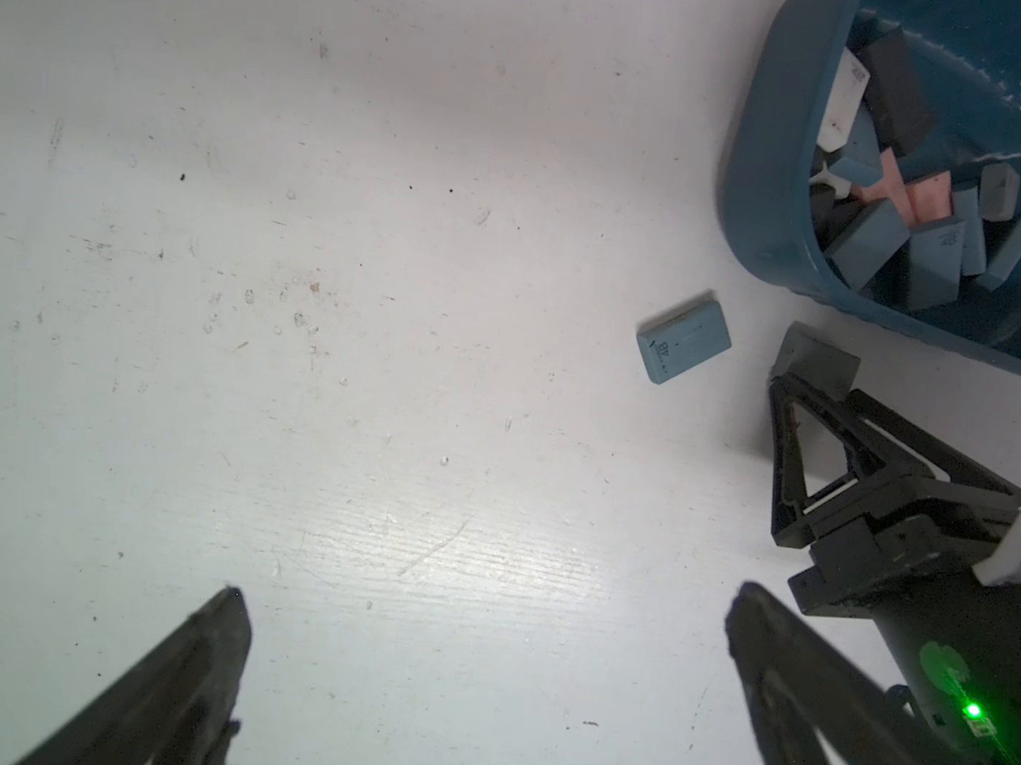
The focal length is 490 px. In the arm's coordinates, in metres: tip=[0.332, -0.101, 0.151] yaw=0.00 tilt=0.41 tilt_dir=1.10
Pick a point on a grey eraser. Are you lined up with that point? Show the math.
Grey eraser: at (998, 196)
Going straight down, the gripper lands at: (435, 416)
Error right in the picture ~ 0.290 m
Error up in the picture ~ 0.102 m
Picture right, in the arm's axes = (cos(yaw), sin(yaw)) = (cos(0.00), sin(0.00)) = (1.000, 0.000)
Picture up, in the arm's axes = (-sin(yaw), cos(yaw)) = (0.000, 1.000)
Move = error right * picture right + error up * picture up = 0.290 * (1.000, 0.000) + 0.102 * (0.000, 1.000) = (0.290, 0.102) m
Target = tip + move = (0.332, -0.101) + (0.290, 0.102) = (0.622, 0.001) m
Length of the move = sqrt(0.290**2 + 0.102**2) = 0.307 m
Lined up (within 0.02 m)? 0.307 >= 0.02, so no
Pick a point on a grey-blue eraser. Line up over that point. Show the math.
Grey-blue eraser: at (690, 337)
Going straight down, the gripper lands at: (435, 416)
Error right in the picture ~ 0.128 m
Error up in the picture ~ 0.034 m
Picture right, in the arm's axes = (cos(yaw), sin(yaw)) = (cos(0.00), sin(0.00)) = (1.000, 0.000)
Picture up, in the arm's axes = (-sin(yaw), cos(yaw)) = (0.000, 1.000)
Move = error right * picture right + error up * picture up = 0.128 * (1.000, 0.000) + 0.034 * (0.000, 1.000) = (0.128, 0.034) m
Target = tip + move = (0.332, -0.101) + (0.128, 0.034) = (0.460, -0.067) m
Length of the move = sqrt(0.128**2 + 0.034**2) = 0.132 m
Lined up already (within 0.02 m)? 0.132 >= 0.02, so no
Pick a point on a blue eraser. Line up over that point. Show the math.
Blue eraser: at (936, 239)
Going straight down, the gripper lands at: (435, 416)
Error right in the picture ~ 0.256 m
Error up in the picture ~ 0.081 m
Picture right, in the arm's axes = (cos(yaw), sin(yaw)) = (cos(0.00), sin(0.00)) = (1.000, 0.000)
Picture up, in the arm's axes = (-sin(yaw), cos(yaw)) = (0.000, 1.000)
Move = error right * picture right + error up * picture up = 0.256 * (1.000, 0.000) + 0.081 * (0.000, 1.000) = (0.256, 0.081) m
Target = tip + move = (0.332, -0.101) + (0.256, 0.081) = (0.588, -0.020) m
Length of the move = sqrt(0.256**2 + 0.081**2) = 0.269 m
Lined up already (within 0.02 m)? 0.269 >= 0.02, so no
